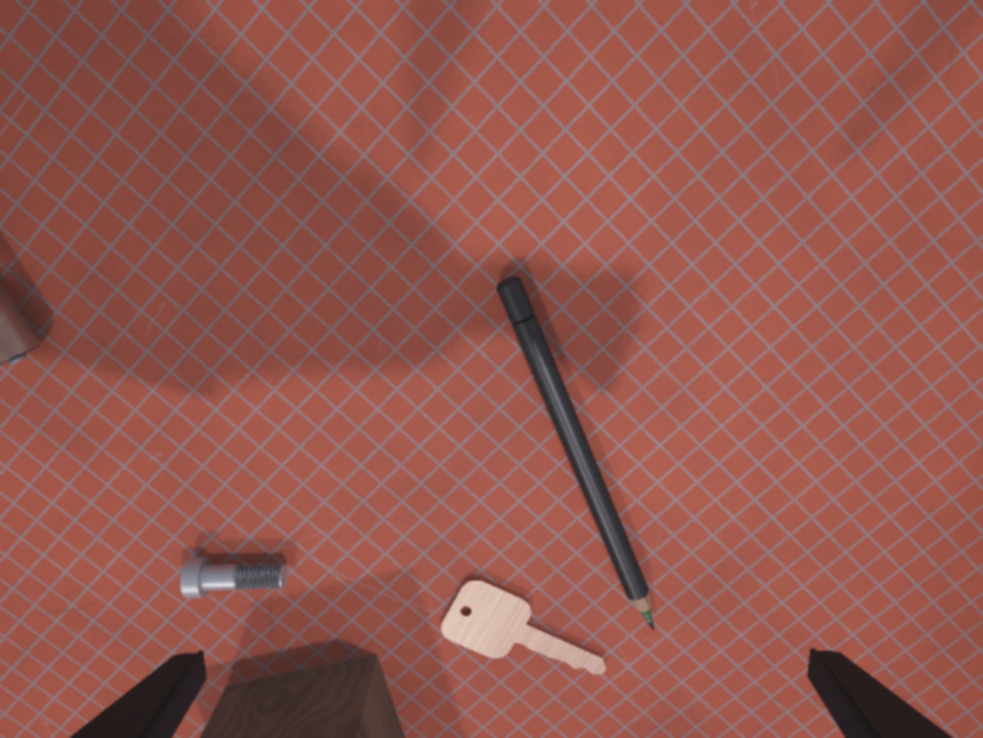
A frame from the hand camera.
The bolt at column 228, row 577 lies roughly 5.1in from the fingertips.
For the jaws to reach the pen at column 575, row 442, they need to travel 0.8in right, 0.3in up and 3.6in forward.
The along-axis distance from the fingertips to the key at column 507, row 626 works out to 3.8in.
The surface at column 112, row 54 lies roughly 7.2in from the fingertips.
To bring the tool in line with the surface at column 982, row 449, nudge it right.
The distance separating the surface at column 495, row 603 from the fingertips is 4.3in.
